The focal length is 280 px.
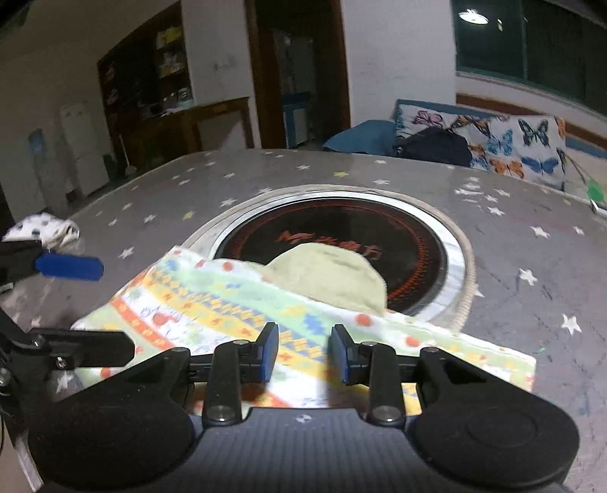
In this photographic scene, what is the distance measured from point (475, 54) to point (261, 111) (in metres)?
2.02

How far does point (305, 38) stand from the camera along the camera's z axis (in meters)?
3.11

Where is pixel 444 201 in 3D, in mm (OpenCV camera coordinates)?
(193, -83, 346)

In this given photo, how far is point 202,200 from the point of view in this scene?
0.42 meters

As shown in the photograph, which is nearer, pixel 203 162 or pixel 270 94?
pixel 203 162

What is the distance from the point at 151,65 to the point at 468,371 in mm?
4182

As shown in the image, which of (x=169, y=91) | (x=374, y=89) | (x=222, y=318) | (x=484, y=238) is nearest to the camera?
(x=222, y=318)

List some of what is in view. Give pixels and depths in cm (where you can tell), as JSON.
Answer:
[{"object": "printed cloth", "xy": [228, 303], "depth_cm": 18.9}, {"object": "spotted white cloth", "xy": [42, 231]}]

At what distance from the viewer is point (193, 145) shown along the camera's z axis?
1844 mm

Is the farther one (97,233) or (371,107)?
(371,107)

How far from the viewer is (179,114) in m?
1.70

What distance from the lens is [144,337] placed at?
0.17m

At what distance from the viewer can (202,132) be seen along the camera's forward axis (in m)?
2.55

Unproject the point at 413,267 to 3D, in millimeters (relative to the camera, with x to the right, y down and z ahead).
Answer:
(100, 5, 243)

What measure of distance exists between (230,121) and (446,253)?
265.9 centimetres

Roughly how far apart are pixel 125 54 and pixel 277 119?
2.76 m

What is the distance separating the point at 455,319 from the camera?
0.18 metres

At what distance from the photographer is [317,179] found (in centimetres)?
44.2
